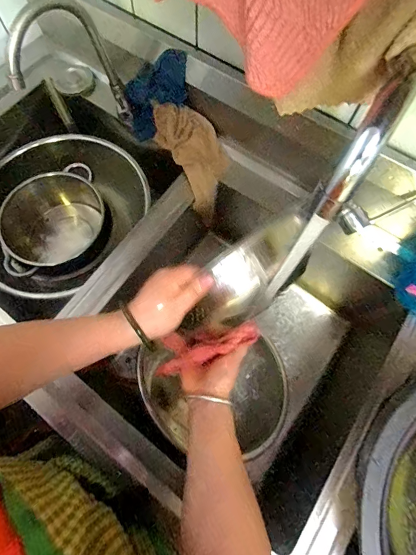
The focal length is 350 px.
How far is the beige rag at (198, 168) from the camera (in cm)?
67.8
